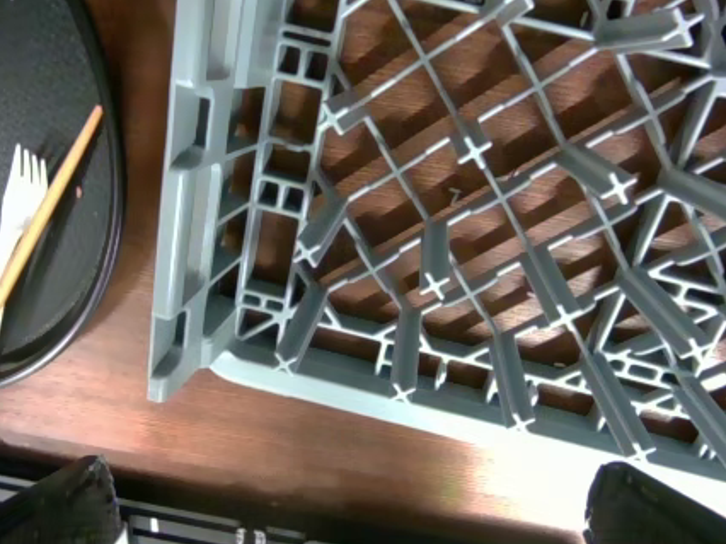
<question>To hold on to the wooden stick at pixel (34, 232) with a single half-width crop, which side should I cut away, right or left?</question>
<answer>right</answer>
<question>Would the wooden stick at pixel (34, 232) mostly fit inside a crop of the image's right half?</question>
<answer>no</answer>
